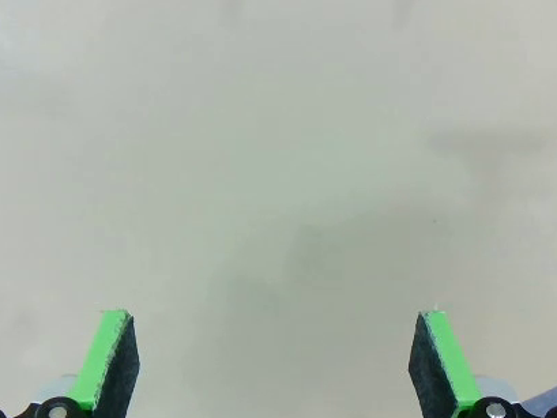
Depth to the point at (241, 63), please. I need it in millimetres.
273 mm.
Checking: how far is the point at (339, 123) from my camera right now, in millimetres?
287 mm.
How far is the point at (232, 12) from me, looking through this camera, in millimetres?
264 mm.
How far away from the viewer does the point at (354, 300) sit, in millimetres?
320 mm.
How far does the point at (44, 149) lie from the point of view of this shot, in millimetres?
274 mm.
